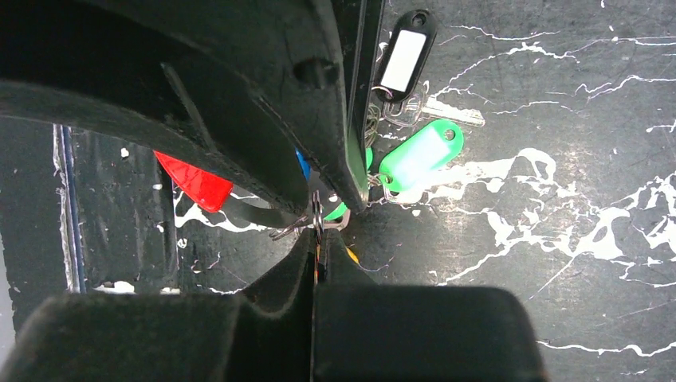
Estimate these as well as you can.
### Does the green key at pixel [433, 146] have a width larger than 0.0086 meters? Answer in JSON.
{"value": true}

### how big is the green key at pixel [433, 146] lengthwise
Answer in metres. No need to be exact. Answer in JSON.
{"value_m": 0.05}

